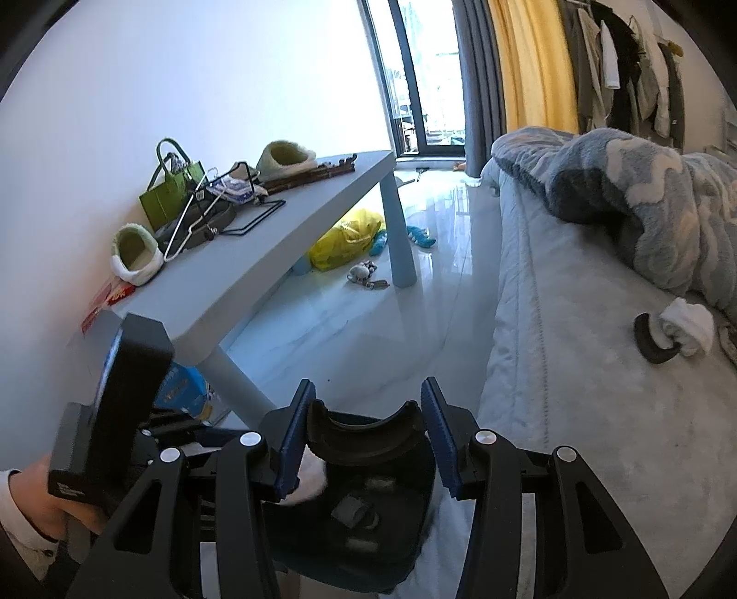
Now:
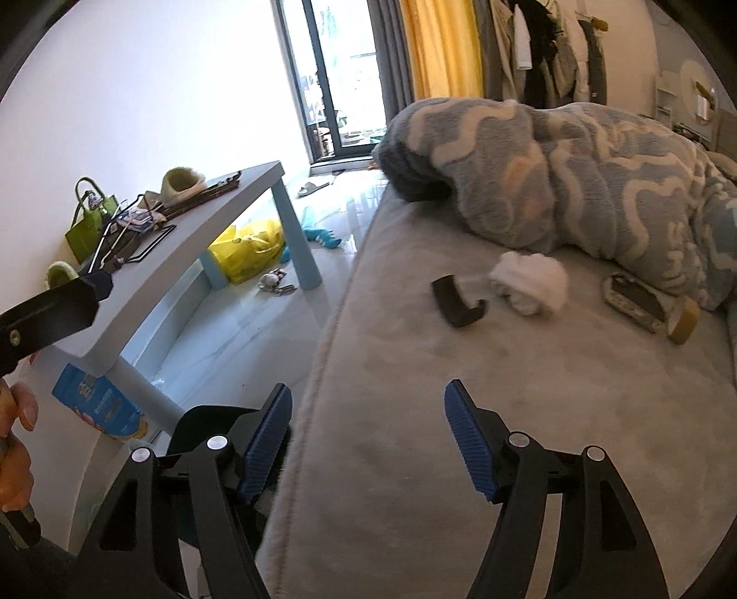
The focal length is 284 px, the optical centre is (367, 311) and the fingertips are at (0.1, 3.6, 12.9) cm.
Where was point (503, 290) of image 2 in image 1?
[673, 331]
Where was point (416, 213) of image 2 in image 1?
[581, 237]
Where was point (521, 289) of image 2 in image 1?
[693, 335]
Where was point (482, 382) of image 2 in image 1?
[673, 414]
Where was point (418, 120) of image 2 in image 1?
[615, 154]
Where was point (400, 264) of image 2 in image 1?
[589, 291]
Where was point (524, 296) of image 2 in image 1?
[693, 340]
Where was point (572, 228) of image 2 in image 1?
[703, 279]
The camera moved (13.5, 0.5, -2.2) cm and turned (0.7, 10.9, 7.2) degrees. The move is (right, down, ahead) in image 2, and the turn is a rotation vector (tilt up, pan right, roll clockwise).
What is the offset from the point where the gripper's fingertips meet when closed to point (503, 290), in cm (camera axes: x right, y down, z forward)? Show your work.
In image 1: (673, 331)
Lens distortion: too large to triangulate
Depth by eye ~ 20.8 cm
Right of the camera ~ 10.8 cm
Down from the camera ~ -1.7 cm
From the fingertips = (right, down, depth) - fingertips = (10.8, -1.7, 20.8) - (0.1, 3.6, 12.9) = (10.7, -5.3, 7.9) cm
Is that point where the fingertips would close? no
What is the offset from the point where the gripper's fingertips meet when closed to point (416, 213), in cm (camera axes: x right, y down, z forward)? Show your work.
In image 1: (581, 237)
Lens distortion: too large to triangulate
Depth by eye ~ 33.7 cm
Right of the camera ~ 6.1 cm
Down from the camera ~ -12.3 cm
From the fingertips = (right, down, depth) - fingertips = (6.1, -12.3, 33.7) - (0.1, 3.6, 12.9) = (6.0, -15.9, 20.8) cm
Is that point where the fingertips would close? no
